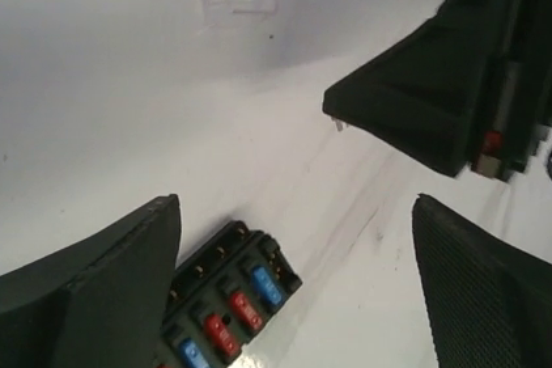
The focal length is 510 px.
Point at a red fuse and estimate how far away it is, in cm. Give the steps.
Position in the image: (219, 334)
Edges: (207, 317), (234, 356)
Span in the image = √((234 − 207)² + (356 − 317)²) = 47 px
Physical span ≈ 2.1 cm
Distance = focal length × physical span / span in the image = 510 × 2.1 / 47 = 22.8 cm
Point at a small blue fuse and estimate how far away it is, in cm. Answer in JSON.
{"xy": [192, 355], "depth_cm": 21.2}
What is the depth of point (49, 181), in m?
0.224
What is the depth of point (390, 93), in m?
0.225
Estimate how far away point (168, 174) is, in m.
0.259
